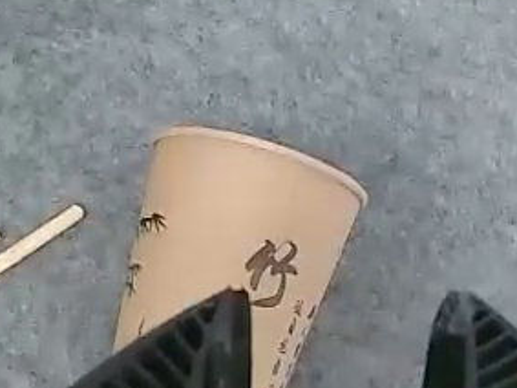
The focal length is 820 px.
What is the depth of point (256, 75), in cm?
33.2
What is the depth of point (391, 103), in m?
0.357
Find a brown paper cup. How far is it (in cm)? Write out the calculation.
Position in the image: (249, 213)
Edge pixels: (136, 243), (313, 318)
Size in the image = √((313 − 136)² + (318 − 243)²) = 192 px
True size ≈ 6.0 cm
Distance from the camera = focal length × true size ÷ size in the image = 820 × 6.0 ÷ 192 = 25.6 cm
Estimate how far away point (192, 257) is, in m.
0.245
